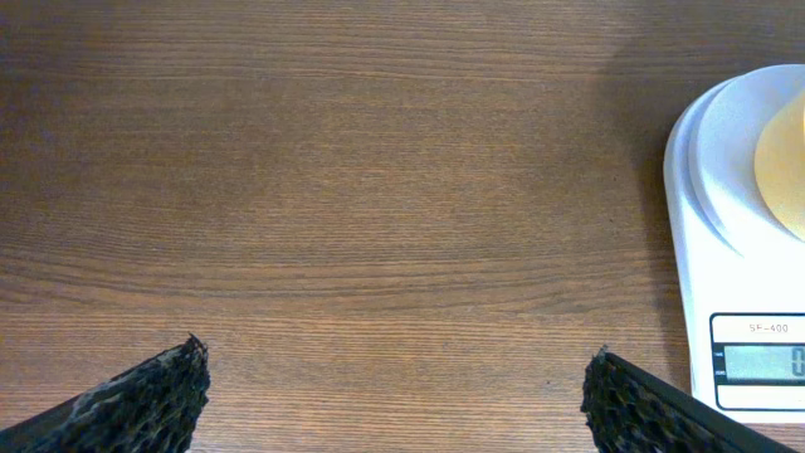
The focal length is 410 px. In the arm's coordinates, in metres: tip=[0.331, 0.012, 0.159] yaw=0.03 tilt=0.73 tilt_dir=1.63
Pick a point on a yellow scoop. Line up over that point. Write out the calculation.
Yellow scoop: pixel (781, 144)
Spot straight below the gripper: (409, 351)
Error right in the image ≈ 0.199 m
Error up in the image ≈ 0.109 m
Image right, in the arm's axes = (cos(yaw), sin(yaw)) = (cos(0.03), sin(0.03)) = (1.000, 0.030)
Image up, in the arm's axes = (-sin(yaw), cos(yaw)) = (-0.030, 1.000)
Move = error right × image right + error up × image up = 0.199 × (1.000, 0.030) + 0.109 × (-0.030, 1.000) = (0.196, 0.115) m
Target = tip + move = (0.331, 0.012) + (0.196, 0.115) = (0.527, 0.127) m
Length of the move = √(0.196² + 0.115²) = 0.227 m
Lined up already (within 0.02 m)? 0.227 ≥ 0.02, so no
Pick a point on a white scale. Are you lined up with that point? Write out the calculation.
White scale: pixel (738, 252)
Spot straight below the gripper: (409, 351)
Error right in the image ≈ 0.199 m
Error up in the image ≈ 0.059 m
Image right, in the arm's axes = (cos(yaw), sin(yaw)) = (cos(0.03), sin(0.03)) = (1.000, 0.030)
Image up, in the arm's axes = (-sin(yaw), cos(yaw)) = (-0.030, 1.000)
Move = error right × image right + error up × image up = 0.199 × (1.000, 0.030) + 0.059 × (-0.030, 1.000) = (0.197, 0.065) m
Target = tip + move = (0.331, 0.012) + (0.197, 0.065) = (0.528, 0.077) m
Length of the move = √(0.197² + 0.065²) = 0.207 m
Lined up (within 0.02 m)? 0.207 ≥ 0.02, so no
